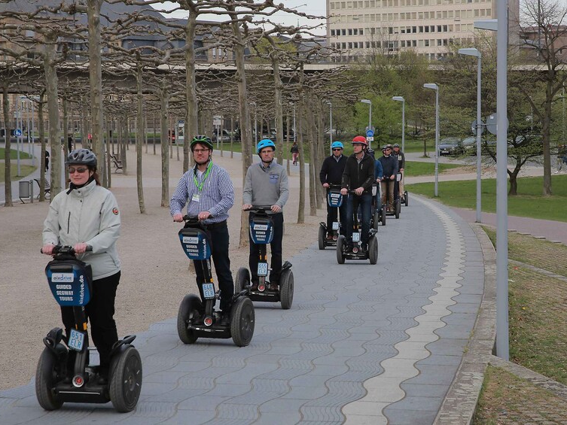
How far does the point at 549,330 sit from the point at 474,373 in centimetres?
464

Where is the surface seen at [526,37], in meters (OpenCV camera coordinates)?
(12.51, -8.98, 49.12)

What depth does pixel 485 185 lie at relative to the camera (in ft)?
187

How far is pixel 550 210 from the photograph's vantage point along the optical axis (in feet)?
127

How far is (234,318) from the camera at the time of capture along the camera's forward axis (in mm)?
8387

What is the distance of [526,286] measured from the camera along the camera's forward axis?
15186 mm

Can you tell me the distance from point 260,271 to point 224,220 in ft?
6.93

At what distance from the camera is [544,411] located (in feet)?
20.8

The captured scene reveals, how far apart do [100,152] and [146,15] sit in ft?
13.1

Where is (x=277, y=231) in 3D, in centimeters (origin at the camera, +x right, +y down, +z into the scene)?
(-7, 21, 1052)

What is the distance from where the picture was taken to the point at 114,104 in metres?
44.7

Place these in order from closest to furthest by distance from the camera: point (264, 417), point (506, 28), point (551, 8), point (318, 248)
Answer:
1. point (264, 417)
2. point (506, 28)
3. point (318, 248)
4. point (551, 8)

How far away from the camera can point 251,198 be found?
35.3 ft

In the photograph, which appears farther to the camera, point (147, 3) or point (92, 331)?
point (147, 3)

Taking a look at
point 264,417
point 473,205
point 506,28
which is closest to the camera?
point 264,417

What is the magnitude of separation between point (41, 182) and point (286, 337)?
31.5 meters

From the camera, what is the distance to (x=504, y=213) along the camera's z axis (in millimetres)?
8824

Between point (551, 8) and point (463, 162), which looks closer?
point (551, 8)

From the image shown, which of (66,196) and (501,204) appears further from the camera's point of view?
(501,204)

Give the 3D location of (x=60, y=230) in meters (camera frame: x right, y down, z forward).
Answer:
(-1.45, 0.12, 6.19)

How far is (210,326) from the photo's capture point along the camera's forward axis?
849 cm

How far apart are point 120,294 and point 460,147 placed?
4225 centimetres

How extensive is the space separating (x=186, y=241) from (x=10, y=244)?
13582mm
